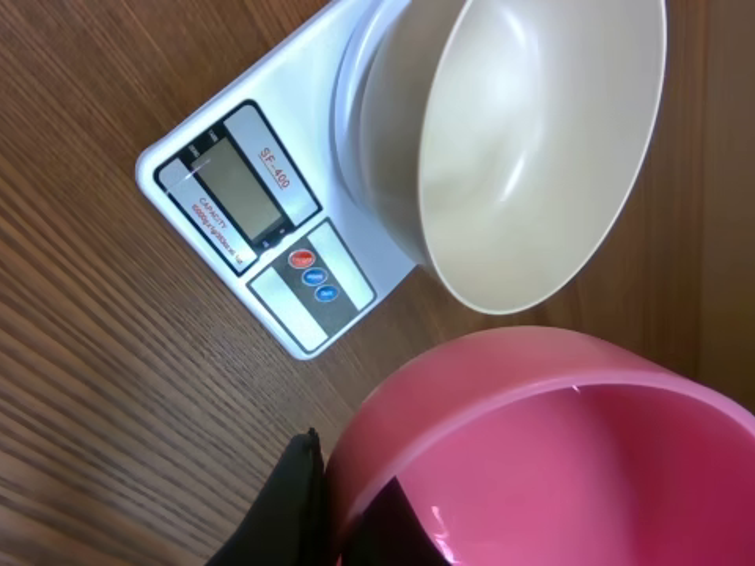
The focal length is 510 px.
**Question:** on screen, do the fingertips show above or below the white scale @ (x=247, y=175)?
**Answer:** below

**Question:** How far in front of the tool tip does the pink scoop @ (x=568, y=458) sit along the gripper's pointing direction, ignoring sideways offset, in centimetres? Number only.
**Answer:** 0.8

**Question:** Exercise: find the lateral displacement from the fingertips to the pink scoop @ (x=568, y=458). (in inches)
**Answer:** 1.9 to the right

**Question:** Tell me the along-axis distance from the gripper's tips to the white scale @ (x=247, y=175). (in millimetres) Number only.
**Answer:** 163

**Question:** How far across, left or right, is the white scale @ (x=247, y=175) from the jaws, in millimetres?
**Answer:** 41 to the left

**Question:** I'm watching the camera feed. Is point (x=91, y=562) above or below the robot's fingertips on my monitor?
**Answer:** below

